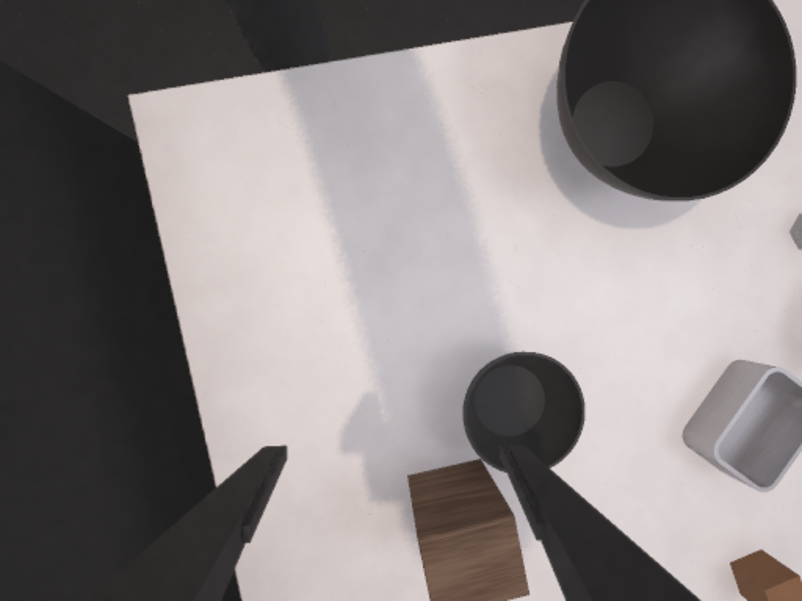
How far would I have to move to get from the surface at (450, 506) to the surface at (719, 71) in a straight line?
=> around 38.2 cm
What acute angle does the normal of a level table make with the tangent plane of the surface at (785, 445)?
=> around 0°
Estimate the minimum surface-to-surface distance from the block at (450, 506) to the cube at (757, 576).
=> around 22.6 cm
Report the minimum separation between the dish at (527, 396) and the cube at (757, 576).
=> around 21.0 cm
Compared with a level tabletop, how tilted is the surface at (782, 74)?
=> around 77°
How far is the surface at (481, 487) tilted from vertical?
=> around 0°
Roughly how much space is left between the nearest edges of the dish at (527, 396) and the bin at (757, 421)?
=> around 11.4 cm
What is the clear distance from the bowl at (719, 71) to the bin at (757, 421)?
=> around 16.1 cm
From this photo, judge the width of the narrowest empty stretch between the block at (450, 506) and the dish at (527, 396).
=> around 0.8 cm
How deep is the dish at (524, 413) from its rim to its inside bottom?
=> around 3.4 cm
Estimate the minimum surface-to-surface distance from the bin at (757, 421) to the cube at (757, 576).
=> around 7.8 cm
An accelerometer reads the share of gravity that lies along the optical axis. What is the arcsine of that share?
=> around 86°
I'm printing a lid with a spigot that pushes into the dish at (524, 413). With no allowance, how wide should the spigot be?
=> around 9.1 cm
